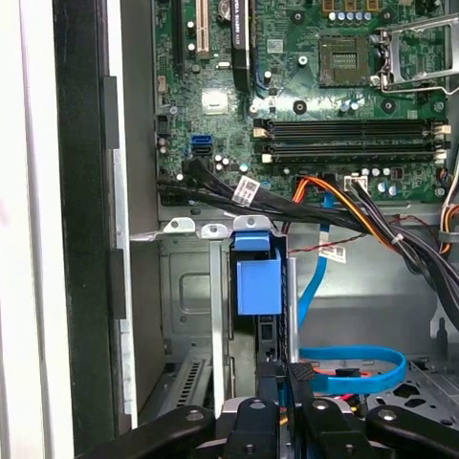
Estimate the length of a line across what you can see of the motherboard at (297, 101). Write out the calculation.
Physical size: about 24.4 cm
Opposite edges: (156, 101), (445, 101)
Apparent size = 445 - 156 = 289 px
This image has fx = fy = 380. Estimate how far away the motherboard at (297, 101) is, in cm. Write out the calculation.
Distance = focal length * physical size / apparent size = 380 * 24.4 / 289 = 32.1 cm
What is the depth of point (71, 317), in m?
0.165
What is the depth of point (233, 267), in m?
0.184
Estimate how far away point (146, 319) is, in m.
0.276
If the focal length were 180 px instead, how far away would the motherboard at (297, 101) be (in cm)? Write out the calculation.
Distance = focal length * physical size / apparent size = 180 * 24.4 / 289 = 15.2 cm
